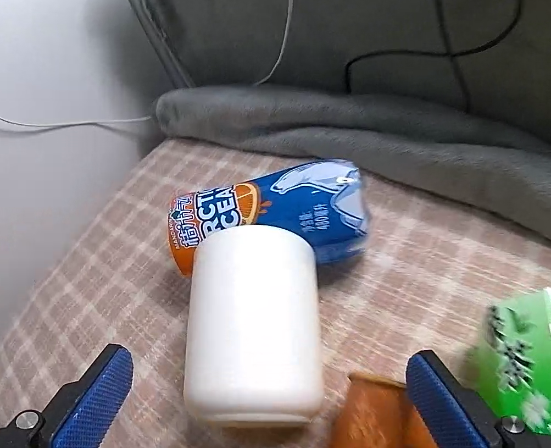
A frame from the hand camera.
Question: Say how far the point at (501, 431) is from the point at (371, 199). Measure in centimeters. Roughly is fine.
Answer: 21 centimeters

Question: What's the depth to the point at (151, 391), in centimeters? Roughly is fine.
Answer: 20 centimeters

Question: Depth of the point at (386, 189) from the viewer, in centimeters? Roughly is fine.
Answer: 26 centimeters

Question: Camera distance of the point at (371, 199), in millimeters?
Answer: 257 millimeters

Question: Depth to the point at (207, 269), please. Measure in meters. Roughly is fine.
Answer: 0.17 meters

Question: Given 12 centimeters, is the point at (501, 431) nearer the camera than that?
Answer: yes

